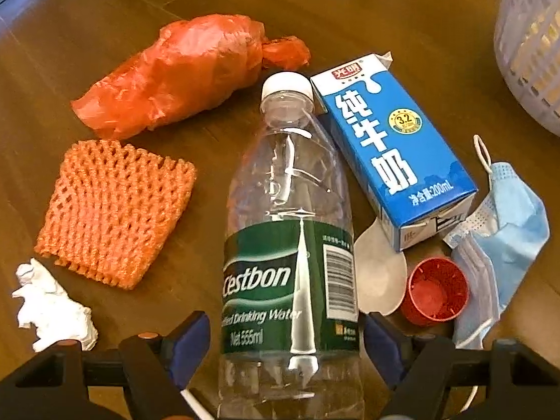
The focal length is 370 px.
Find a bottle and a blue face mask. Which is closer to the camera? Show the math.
Bottle: pixel (290, 313), depth ≈ 13.5 cm
Blue face mask: pixel (495, 246), depth ≈ 16.3 cm
Comparison: 13.5 < 16.3
Answer: bottle
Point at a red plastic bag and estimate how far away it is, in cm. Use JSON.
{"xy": [202, 59], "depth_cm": 20.8}
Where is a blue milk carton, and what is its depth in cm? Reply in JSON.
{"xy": [418, 187], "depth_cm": 17.6}
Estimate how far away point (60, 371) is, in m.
0.075
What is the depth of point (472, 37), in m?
0.299
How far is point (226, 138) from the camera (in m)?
0.247
